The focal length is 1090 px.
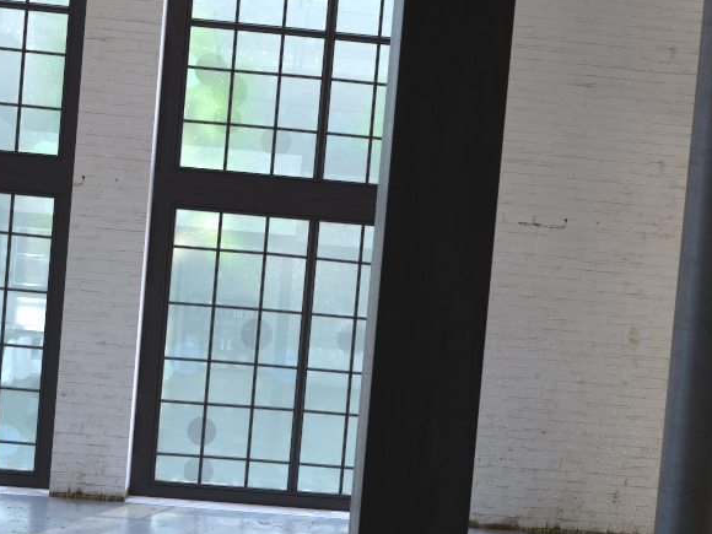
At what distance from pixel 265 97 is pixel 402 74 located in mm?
6894

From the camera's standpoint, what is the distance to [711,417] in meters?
6.78

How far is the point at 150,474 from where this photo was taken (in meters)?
8.15

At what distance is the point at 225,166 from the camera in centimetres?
829

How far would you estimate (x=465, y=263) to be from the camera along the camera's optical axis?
5.12 feet

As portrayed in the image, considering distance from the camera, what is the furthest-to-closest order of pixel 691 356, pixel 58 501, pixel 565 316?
1. pixel 565 316
2. pixel 58 501
3. pixel 691 356

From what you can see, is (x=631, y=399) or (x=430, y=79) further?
(x=631, y=399)

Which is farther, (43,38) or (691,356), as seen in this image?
(43,38)

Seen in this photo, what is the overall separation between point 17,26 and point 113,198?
1541 mm

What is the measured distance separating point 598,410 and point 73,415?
12.8 ft

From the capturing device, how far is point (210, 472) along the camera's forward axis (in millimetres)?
8247

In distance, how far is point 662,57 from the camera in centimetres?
826

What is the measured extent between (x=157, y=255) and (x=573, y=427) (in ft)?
11.1

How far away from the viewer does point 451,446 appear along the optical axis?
1.55 metres

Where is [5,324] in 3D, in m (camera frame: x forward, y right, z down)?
(8.14, -2.65, 0.44)

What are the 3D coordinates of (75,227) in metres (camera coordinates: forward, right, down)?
(7.88, -2.04, -0.29)

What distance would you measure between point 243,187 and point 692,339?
3429 mm

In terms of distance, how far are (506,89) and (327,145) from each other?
6.84 m

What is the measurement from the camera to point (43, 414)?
319 inches

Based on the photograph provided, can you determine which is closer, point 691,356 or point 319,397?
point 691,356

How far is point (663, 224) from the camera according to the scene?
8236 mm

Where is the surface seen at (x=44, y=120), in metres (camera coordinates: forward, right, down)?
(8.20, -2.34, -1.10)

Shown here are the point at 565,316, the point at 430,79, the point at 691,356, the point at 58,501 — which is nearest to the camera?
the point at 430,79
